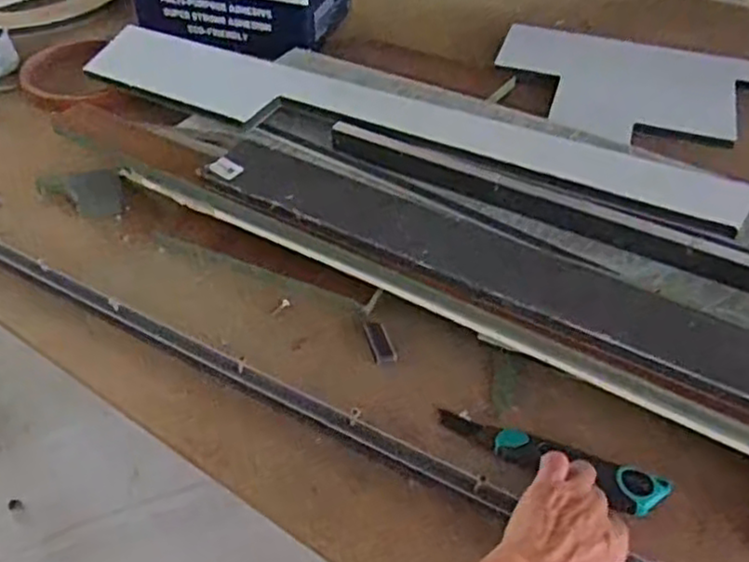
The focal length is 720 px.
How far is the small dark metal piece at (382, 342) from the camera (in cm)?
70.7
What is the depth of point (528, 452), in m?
0.594
